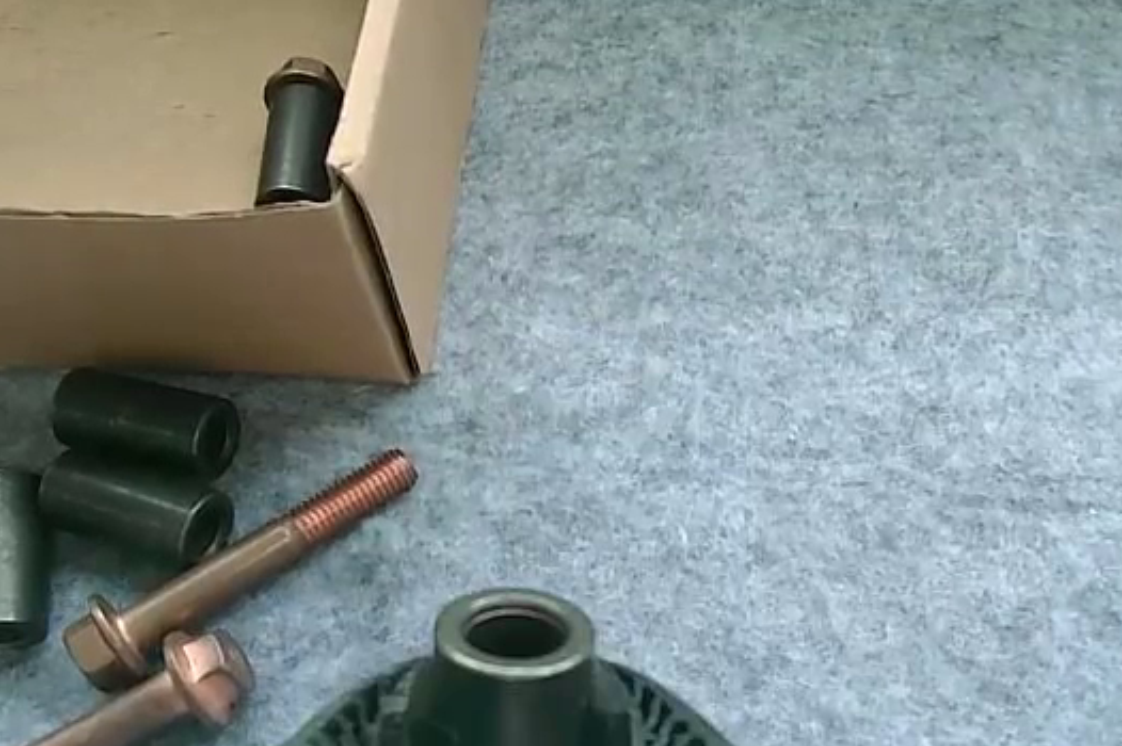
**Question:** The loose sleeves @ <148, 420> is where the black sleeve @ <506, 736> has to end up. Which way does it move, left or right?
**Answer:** left

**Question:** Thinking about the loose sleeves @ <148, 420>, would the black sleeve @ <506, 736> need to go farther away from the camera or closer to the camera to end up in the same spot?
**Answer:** farther

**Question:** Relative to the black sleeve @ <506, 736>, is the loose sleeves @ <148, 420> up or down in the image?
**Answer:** up

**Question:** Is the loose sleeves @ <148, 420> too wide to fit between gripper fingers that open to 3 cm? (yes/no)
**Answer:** no

